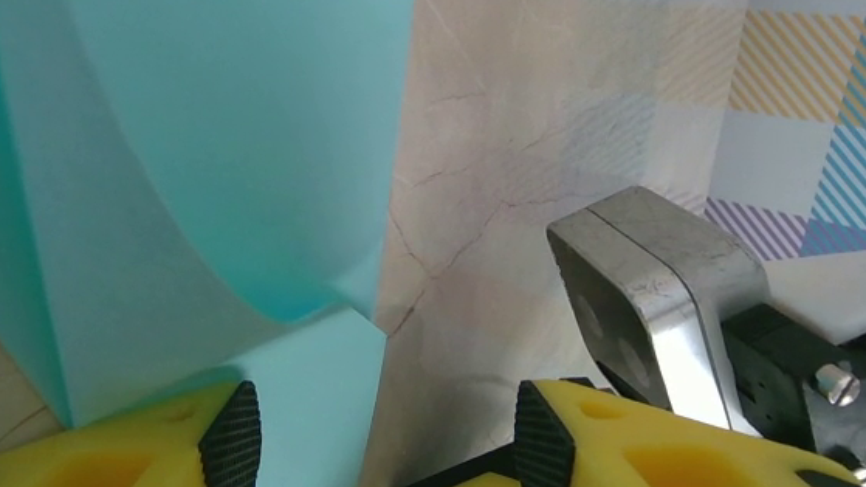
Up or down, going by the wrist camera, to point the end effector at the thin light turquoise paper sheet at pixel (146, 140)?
Up

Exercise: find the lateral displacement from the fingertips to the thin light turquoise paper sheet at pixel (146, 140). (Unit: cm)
Left by 3.0 cm

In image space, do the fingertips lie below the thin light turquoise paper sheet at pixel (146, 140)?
Yes

